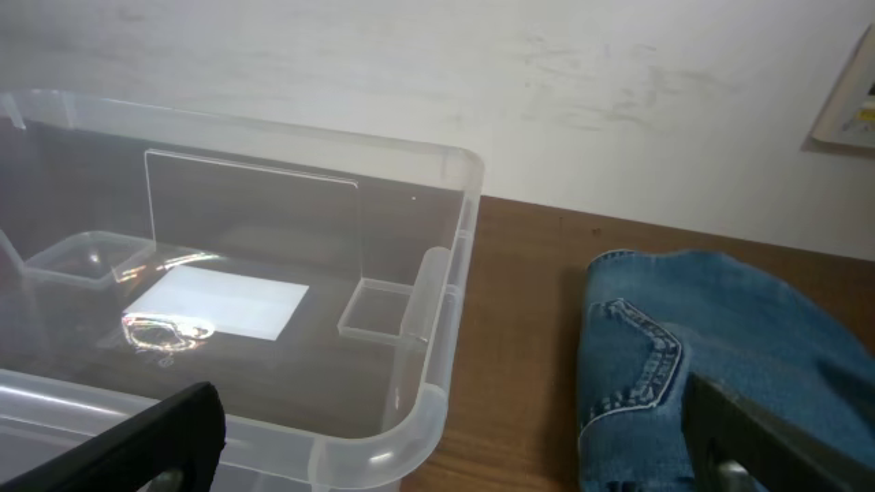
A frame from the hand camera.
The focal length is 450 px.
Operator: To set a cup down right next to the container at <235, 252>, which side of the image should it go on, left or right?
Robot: left
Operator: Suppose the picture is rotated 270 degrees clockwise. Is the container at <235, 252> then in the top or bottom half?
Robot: bottom
